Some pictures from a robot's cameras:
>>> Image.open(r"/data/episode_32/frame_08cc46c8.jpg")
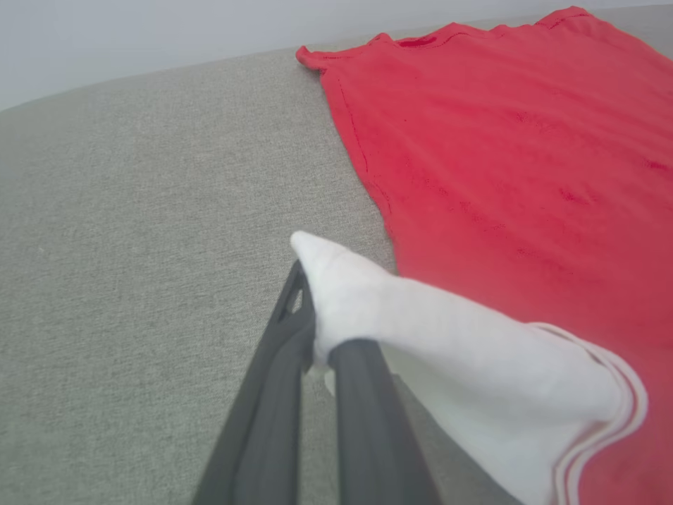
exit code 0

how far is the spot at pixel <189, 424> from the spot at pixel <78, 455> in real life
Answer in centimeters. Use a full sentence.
The distance from the spot at pixel <78, 455> to the spot at pixel <189, 424> is 5.5 cm.
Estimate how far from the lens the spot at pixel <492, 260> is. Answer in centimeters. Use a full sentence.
The camera sees the spot at pixel <492, 260> at a depth of 20.1 cm.
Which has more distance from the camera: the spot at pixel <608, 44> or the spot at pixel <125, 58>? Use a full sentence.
For the spot at pixel <125, 58> versus the spot at pixel <608, 44>, the deeper object is the spot at pixel <125, 58>.
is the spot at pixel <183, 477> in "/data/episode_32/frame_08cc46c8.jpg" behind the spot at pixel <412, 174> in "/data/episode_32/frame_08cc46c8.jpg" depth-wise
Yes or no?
No
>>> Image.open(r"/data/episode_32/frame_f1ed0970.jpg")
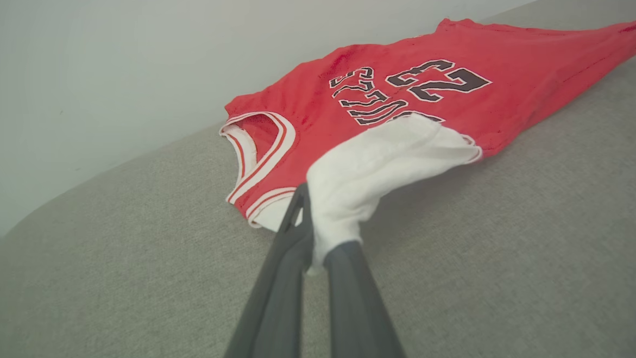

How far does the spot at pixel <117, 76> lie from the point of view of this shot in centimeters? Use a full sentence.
In camera coordinates, the spot at pixel <117, 76> has a depth of 46.0 cm.
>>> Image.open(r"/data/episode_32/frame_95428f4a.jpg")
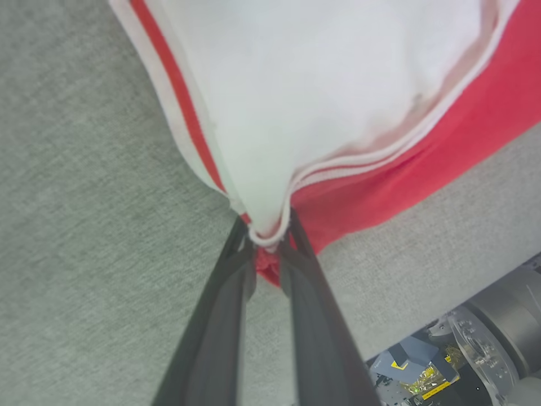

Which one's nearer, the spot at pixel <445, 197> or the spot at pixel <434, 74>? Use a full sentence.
Depth-wise, of the spot at pixel <445, 197> and the spot at pixel <434, 74>, the nearer is the spot at pixel <434, 74>.
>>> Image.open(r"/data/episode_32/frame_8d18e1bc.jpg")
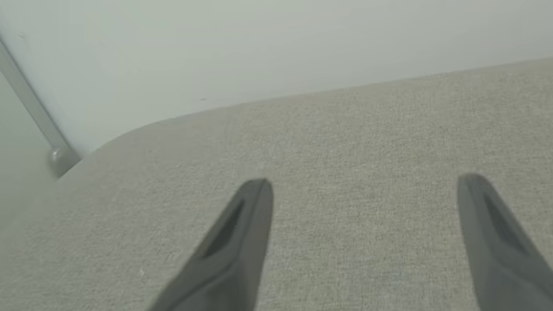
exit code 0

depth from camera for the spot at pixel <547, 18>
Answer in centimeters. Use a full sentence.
Measured from the camera, the spot at pixel <547, 18> is 54.8 cm away.
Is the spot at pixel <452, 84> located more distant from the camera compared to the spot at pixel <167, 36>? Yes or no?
No
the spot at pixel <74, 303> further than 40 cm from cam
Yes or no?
No
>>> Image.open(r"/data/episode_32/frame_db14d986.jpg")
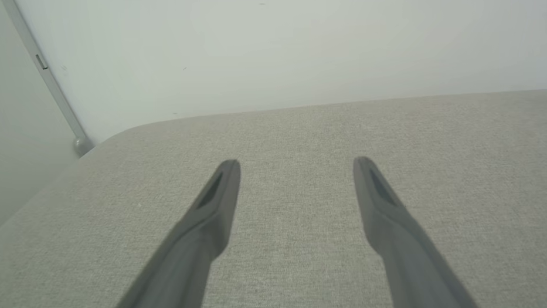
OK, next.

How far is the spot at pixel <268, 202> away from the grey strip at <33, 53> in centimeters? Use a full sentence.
The estimated distance from the grey strip at <33, 53> to the spot at pixel <268, 202> is 76.6 cm.
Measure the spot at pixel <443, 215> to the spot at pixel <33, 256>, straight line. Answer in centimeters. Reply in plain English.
Straight-line distance, the spot at pixel <443, 215> to the spot at pixel <33, 256>: 39.5 cm.
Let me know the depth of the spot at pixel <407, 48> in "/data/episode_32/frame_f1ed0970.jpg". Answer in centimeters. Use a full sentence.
The spot at pixel <407, 48> in "/data/episode_32/frame_f1ed0970.jpg" lies at roughly 40.0 cm from the camera.
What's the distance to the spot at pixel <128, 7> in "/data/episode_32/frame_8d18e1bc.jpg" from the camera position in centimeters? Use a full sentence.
The distance between the lens and the spot at pixel <128, 7> in "/data/episode_32/frame_8d18e1bc.jpg" is 72.7 cm.
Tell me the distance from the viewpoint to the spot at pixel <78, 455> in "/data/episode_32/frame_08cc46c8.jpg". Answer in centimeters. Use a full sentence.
The scene depth at the spot at pixel <78, 455> in "/data/episode_32/frame_08cc46c8.jpg" is 16.3 cm.
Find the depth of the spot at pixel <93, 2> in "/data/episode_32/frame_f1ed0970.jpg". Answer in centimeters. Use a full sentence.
In camera coordinates, the spot at pixel <93, 2> in "/data/episode_32/frame_f1ed0970.jpg" has a depth of 38.5 cm.
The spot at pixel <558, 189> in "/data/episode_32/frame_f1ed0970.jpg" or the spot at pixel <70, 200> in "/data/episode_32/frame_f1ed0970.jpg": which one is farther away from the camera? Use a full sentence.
Of the spot at pixel <558, 189> in "/data/episode_32/frame_f1ed0970.jpg" and the spot at pixel <70, 200> in "/data/episode_32/frame_f1ed0970.jpg", the more remote from the camera is the spot at pixel <70, 200> in "/data/episode_32/frame_f1ed0970.jpg".
